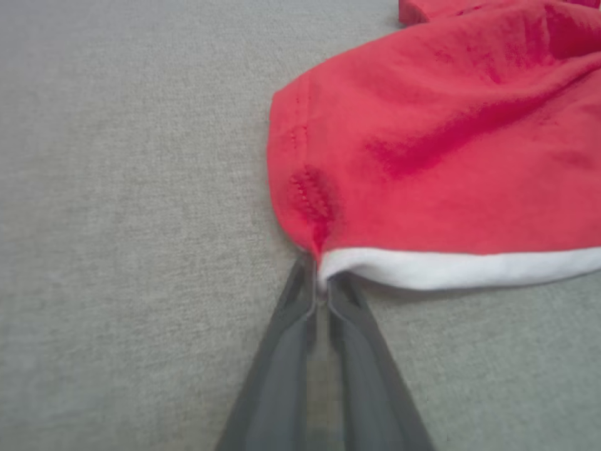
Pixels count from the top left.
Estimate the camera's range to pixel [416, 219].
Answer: 4.4 inches.
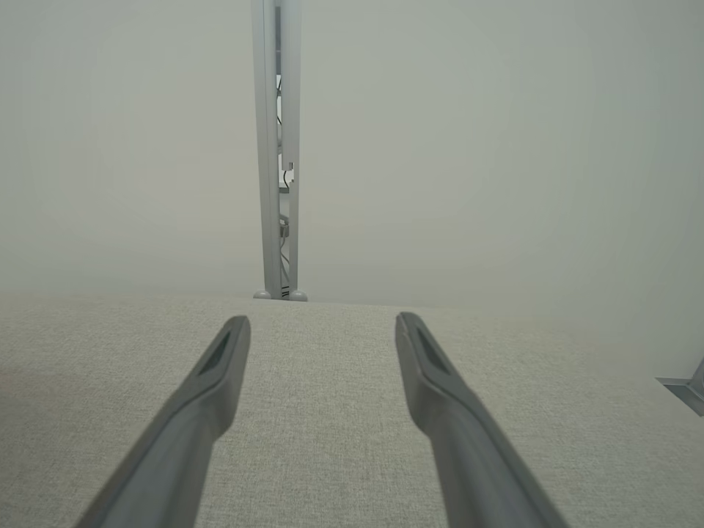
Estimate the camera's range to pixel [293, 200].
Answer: 27.3 inches.
